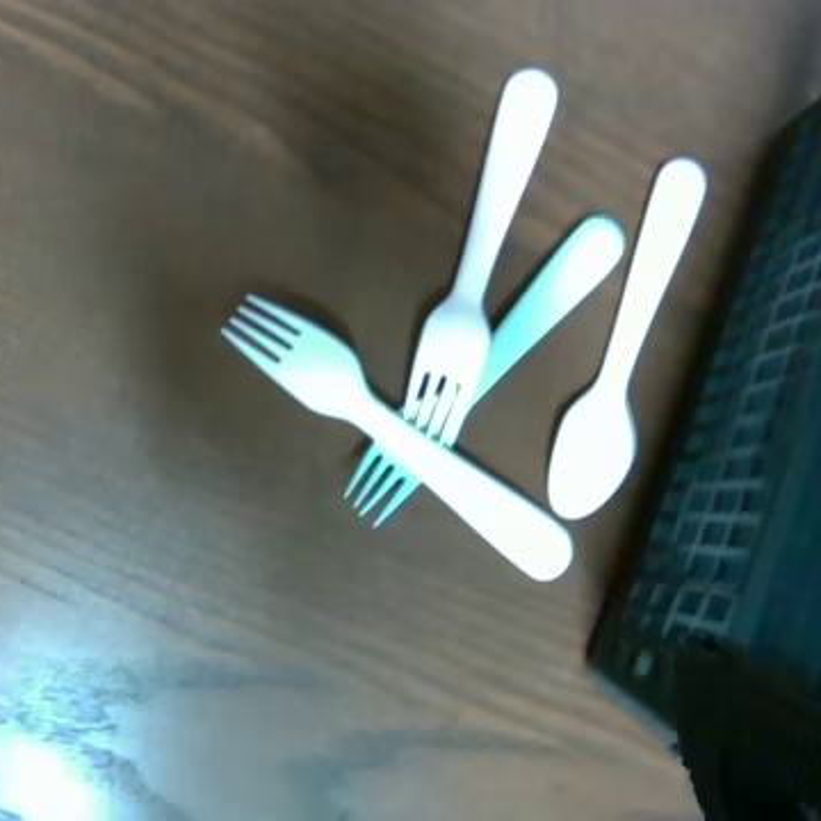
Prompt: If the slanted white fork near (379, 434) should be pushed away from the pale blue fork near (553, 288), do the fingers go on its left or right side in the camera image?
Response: right

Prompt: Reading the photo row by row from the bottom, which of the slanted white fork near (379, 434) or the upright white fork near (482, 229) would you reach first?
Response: the slanted white fork

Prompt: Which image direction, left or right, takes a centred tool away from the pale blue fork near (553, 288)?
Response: left

